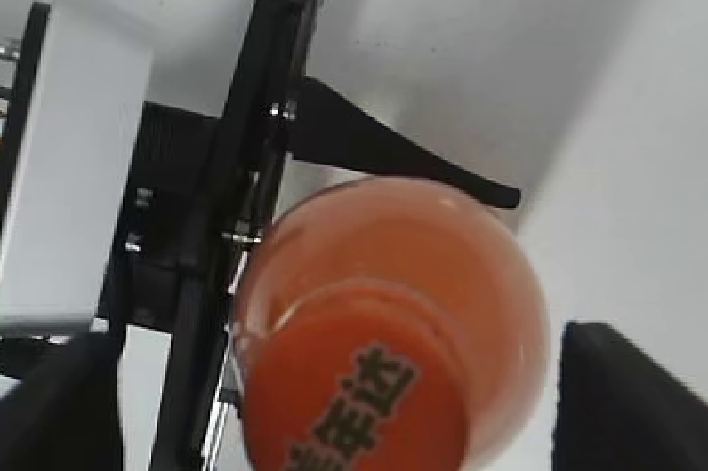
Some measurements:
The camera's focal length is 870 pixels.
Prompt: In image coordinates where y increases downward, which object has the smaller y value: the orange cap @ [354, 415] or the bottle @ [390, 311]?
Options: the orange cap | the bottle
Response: the bottle

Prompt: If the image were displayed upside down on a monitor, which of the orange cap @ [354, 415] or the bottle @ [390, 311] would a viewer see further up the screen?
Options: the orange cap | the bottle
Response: the orange cap

